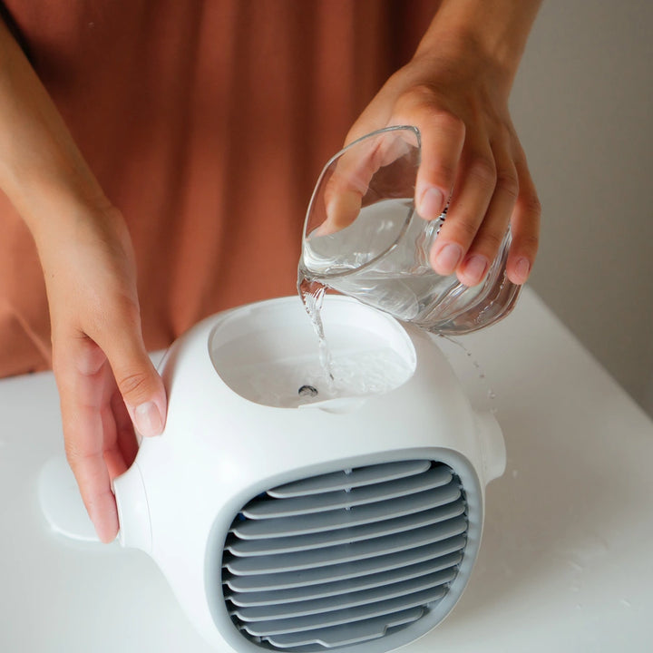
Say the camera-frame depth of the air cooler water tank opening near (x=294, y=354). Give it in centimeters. 62 cm.
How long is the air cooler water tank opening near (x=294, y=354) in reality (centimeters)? 10 cm.
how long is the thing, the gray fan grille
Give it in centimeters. 11 cm.
